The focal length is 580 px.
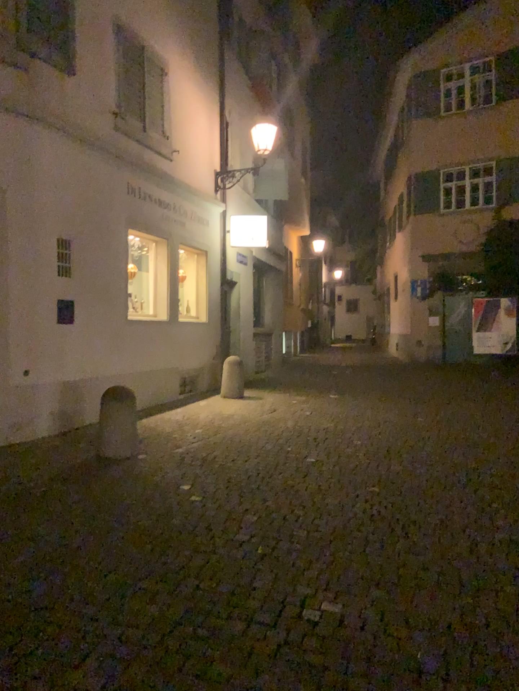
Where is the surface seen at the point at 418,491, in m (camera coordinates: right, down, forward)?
(1.33, 1.27, 4.77)

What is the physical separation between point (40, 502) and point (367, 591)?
2.49 meters

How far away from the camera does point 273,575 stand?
3271 millimetres

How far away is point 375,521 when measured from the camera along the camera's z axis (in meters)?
4.12

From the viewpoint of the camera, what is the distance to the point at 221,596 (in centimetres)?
301

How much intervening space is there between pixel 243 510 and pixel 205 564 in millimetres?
923

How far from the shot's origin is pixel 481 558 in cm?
354

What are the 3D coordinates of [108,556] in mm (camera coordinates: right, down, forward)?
(-904, 1313, 3461)

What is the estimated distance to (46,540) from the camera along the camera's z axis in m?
3.64

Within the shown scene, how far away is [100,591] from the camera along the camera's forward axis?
303 centimetres

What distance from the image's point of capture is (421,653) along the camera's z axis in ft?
8.41

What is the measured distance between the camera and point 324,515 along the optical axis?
4223 millimetres

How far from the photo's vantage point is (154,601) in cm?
294

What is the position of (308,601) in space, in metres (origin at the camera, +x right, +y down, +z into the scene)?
(0.26, 1.37, 2.97)
